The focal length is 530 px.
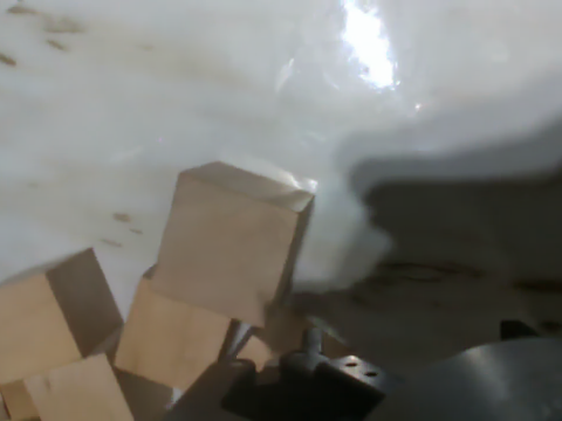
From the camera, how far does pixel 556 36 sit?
26.2 centimetres

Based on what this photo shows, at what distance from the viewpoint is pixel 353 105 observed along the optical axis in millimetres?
283

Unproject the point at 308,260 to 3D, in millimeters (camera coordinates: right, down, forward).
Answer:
(16, 28, 301)

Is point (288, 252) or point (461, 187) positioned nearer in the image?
point (288, 252)

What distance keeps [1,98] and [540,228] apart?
1.007ft

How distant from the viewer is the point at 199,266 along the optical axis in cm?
24.6

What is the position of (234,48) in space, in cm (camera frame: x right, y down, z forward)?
(-2.5, -8.7, 28.7)

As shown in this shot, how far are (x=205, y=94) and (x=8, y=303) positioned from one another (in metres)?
0.15

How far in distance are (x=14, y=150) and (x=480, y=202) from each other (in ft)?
0.86

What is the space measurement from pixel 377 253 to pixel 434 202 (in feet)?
0.14

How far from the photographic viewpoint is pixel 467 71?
0.27 m

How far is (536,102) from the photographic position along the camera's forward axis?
0.881ft

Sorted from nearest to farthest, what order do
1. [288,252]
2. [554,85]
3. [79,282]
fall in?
1. [288,252]
2. [554,85]
3. [79,282]

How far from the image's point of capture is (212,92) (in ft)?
0.96

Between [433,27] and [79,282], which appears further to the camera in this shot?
[79,282]

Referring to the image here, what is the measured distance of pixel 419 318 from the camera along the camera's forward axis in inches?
11.72

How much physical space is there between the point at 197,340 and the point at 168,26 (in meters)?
0.17

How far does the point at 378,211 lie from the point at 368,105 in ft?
0.19

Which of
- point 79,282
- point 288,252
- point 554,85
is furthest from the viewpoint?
point 79,282

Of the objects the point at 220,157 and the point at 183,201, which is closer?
the point at 183,201

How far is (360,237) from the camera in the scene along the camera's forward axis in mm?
295

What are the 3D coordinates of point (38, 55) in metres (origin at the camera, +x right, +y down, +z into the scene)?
(-0.133, -0.085, 0.303)

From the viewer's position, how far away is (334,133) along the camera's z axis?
287mm
